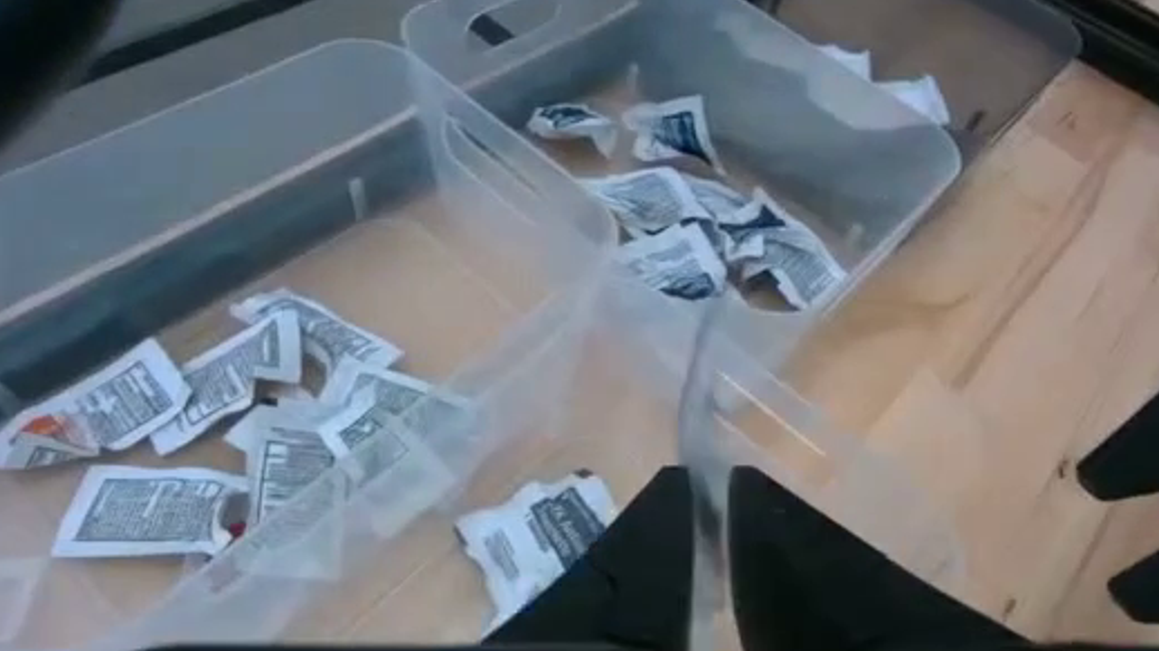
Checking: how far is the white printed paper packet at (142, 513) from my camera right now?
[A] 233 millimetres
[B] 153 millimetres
[A] 233 millimetres
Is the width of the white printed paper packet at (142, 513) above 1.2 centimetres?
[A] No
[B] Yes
[B] Yes
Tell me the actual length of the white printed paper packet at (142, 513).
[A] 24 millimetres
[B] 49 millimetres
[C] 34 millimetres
[B] 49 millimetres
